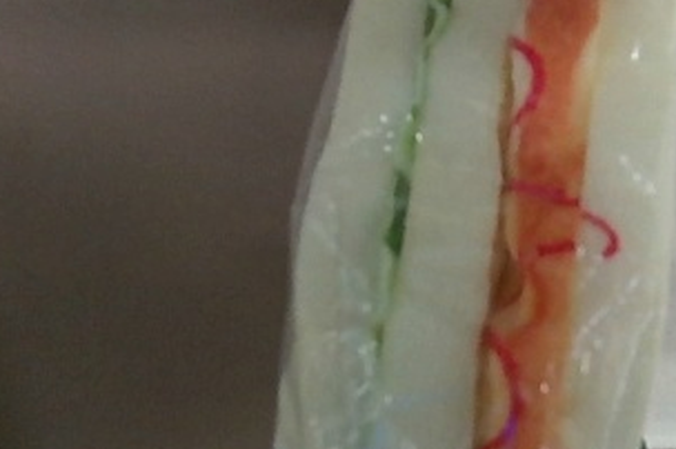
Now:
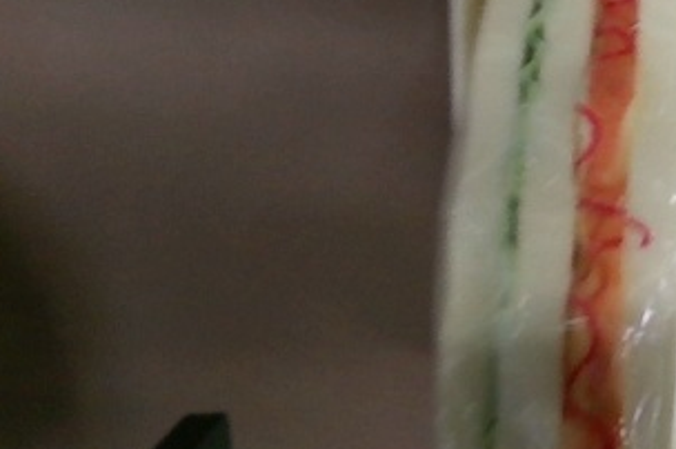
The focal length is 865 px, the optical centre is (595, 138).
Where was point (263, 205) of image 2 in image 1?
[156, 192]
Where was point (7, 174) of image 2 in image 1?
out of view
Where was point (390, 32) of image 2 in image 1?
out of view
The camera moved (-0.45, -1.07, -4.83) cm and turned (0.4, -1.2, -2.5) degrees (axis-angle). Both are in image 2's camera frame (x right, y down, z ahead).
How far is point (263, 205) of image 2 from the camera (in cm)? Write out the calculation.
In image 1: (156, 192)
Lens distortion: small
With the camera's turn undone = (156, 192) rotated by (-0.4, 1.2, 2.5) degrees = (176, 179)
Shift in x = 176 - 263 = -87 px
Pixels from centre = 176 - 595 = -419 px
Depth = (focal length × move right - pixels from centre × move ahead) / shift = (865 × (-0.45) - (-419) × (-4.83)) / (-87) = (-389.25 - 2023.77) / (-87) = -2413.02 / (-87) = 27.7 cm
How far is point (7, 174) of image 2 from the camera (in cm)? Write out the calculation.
In image 1: out of view, so can't triangulate
Depth ≈ 27.8 cm
